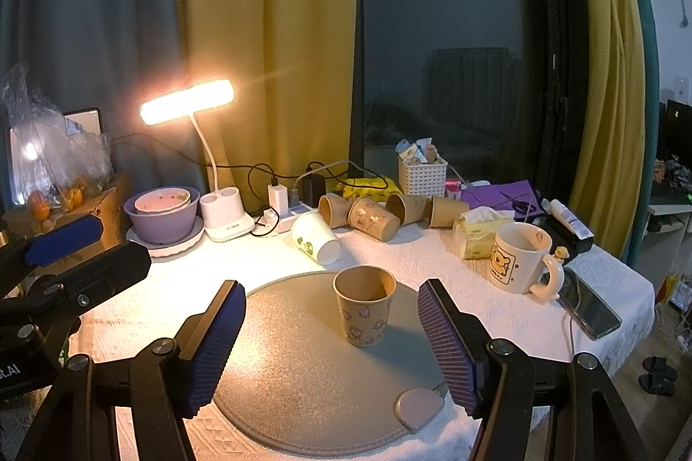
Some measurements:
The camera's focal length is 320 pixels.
If the robot grabbed the desk lamp when it meant to grab the brown paper cup at (365, 289), did it err to the left or right? Left.
Swiping on a touchscreen showing this image from the brown paper cup at (365, 289) straight over to the desk lamp, would the swipe go right or left? Left.
If you moved straight from the lens to each object at the same pace, which trip, to the brown paper cup at (365, 289) or the desk lamp, would be slower? The desk lamp.
